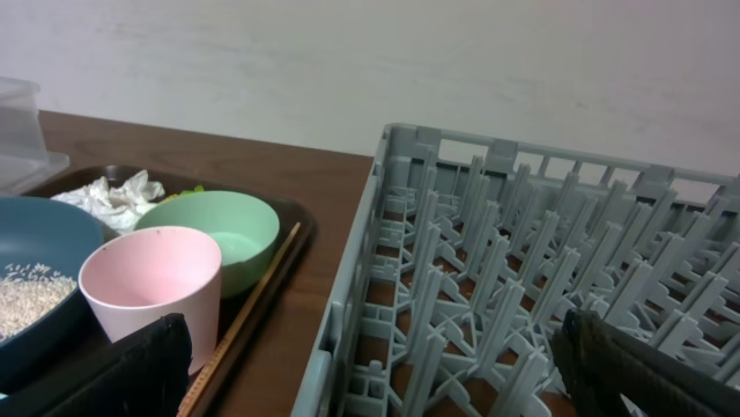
Say whether the arm needs to shift left or right to align with the blue plate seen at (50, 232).
left
The distance from the gripper fingertips to the mint green bowl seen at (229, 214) is what? (in millimetres) Digits only.
300
Tool tip moves 90 millimeters along its heading. Still short of the blue plate afterwards?
yes
